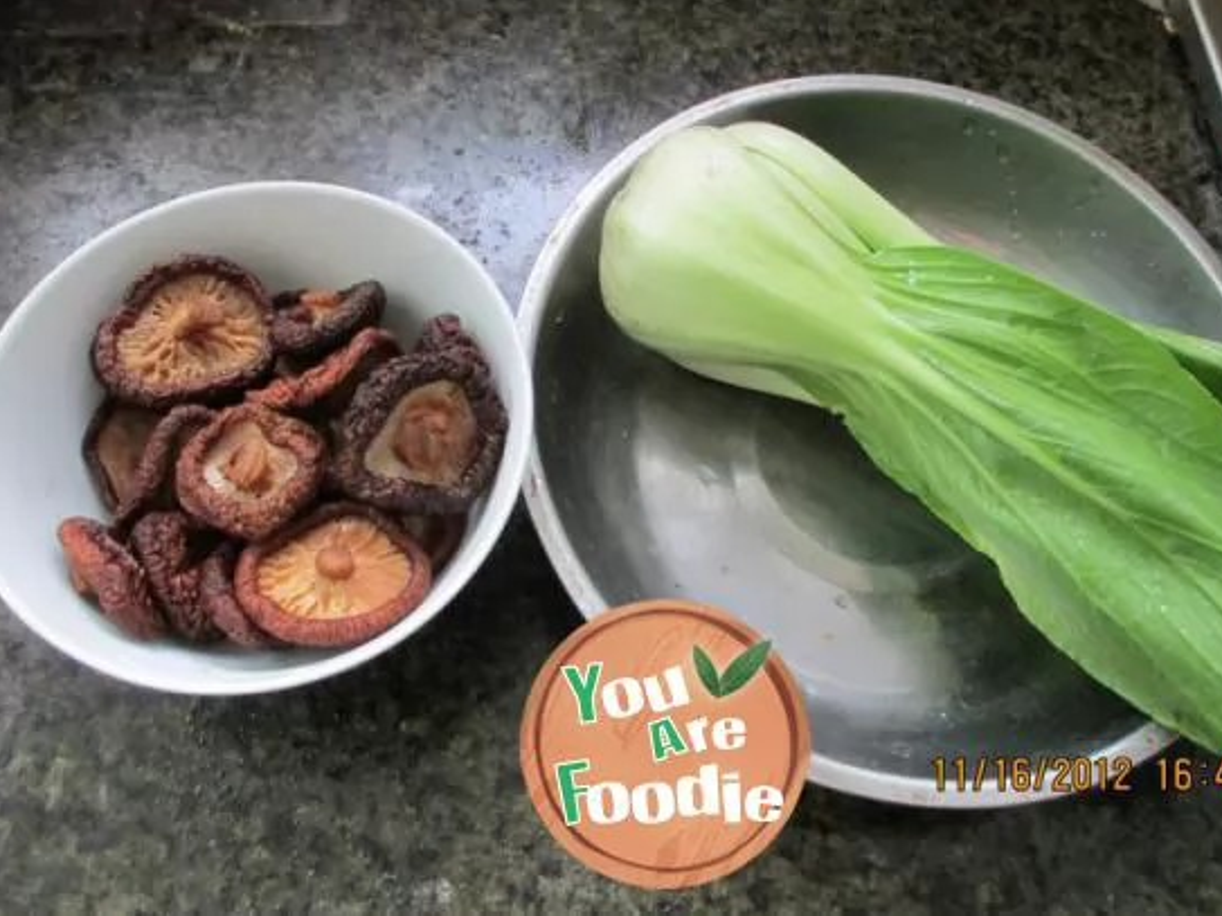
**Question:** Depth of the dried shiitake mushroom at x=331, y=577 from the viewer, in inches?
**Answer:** 19.7 inches

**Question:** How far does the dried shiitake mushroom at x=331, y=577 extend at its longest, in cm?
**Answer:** 5.0 centimetres

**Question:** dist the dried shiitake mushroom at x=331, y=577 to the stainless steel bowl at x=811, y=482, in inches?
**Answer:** 5.7 inches

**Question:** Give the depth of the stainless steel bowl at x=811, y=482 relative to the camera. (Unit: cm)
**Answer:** 57.2 centimetres

